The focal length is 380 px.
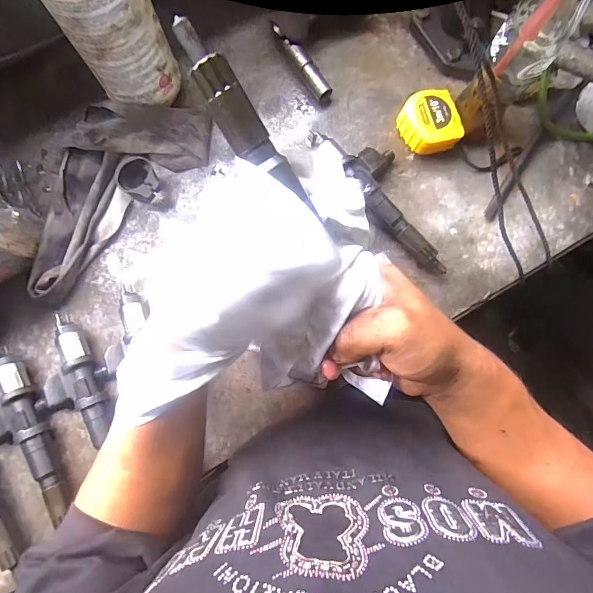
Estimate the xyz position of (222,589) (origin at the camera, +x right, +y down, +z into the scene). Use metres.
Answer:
(-0.032, 0.127, 0.164)

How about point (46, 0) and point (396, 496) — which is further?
point (46, 0)

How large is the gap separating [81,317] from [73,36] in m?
0.265

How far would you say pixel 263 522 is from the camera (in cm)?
19.7

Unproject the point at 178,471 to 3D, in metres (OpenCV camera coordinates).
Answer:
(-0.086, 0.127, 0.275)

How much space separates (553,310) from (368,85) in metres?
1.077

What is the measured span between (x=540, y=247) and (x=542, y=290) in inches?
36.27

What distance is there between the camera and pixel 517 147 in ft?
1.426

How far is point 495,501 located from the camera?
0.697ft

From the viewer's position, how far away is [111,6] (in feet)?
1.011

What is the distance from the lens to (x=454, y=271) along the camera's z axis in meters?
0.415

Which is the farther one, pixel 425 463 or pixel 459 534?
pixel 425 463

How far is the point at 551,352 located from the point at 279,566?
53.52 inches

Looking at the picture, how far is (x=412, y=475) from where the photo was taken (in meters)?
0.234

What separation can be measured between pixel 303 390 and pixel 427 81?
393 millimetres

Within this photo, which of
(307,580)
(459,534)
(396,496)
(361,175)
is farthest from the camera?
(361,175)

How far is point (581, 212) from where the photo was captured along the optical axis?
0.426 m

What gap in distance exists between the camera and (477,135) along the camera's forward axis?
1.402ft

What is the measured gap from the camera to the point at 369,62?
45.7 centimetres

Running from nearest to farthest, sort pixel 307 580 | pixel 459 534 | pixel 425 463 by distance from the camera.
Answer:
1. pixel 307 580
2. pixel 459 534
3. pixel 425 463

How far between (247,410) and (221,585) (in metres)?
0.229

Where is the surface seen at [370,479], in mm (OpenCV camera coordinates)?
(45, 113, 232)

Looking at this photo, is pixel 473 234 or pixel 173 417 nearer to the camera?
pixel 173 417
